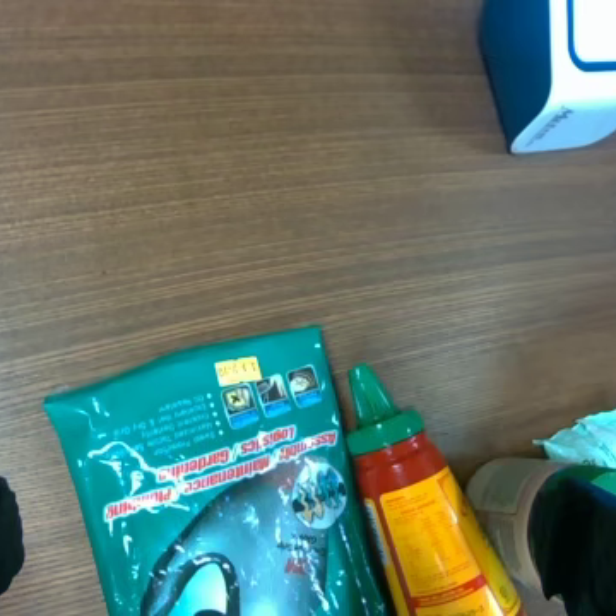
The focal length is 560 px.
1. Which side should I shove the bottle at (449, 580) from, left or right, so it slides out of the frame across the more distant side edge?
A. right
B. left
A
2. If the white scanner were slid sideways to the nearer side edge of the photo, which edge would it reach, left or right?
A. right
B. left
A
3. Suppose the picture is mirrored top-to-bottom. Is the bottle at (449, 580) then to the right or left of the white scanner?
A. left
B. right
A
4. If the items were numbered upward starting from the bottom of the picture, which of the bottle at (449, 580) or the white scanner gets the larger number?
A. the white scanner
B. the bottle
A
